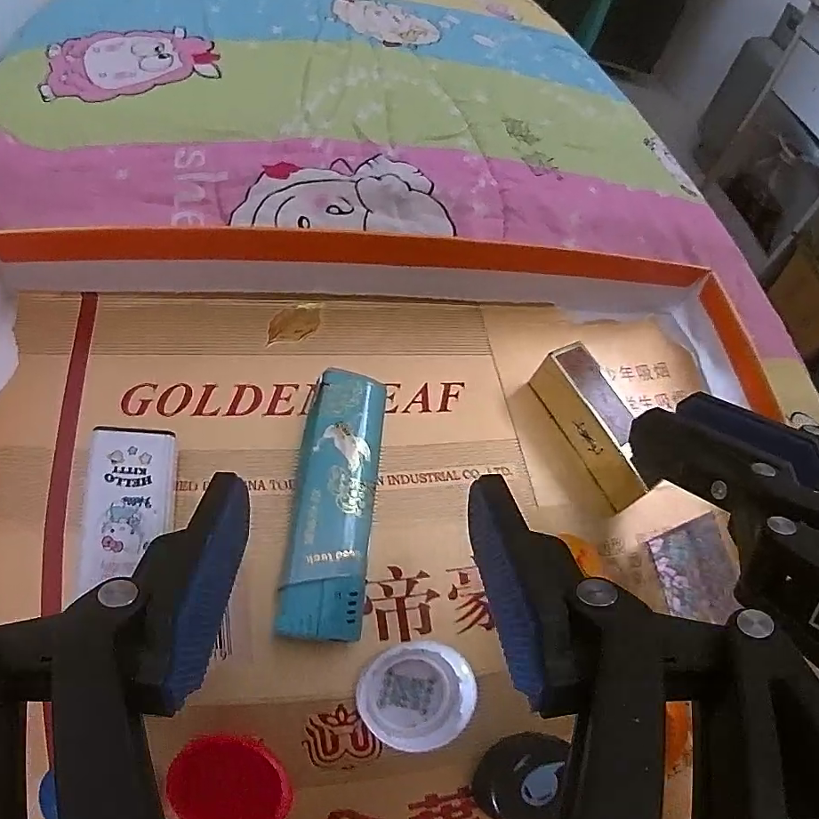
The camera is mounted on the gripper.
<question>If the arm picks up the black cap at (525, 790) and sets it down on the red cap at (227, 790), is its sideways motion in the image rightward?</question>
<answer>no</answer>
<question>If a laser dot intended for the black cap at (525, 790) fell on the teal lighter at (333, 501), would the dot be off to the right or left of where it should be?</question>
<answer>left</answer>
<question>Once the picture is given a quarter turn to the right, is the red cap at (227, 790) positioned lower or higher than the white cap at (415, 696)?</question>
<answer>higher</answer>
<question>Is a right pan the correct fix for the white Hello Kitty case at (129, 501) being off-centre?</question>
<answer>no</answer>
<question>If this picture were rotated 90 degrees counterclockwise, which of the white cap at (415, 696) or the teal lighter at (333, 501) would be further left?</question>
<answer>the teal lighter</answer>
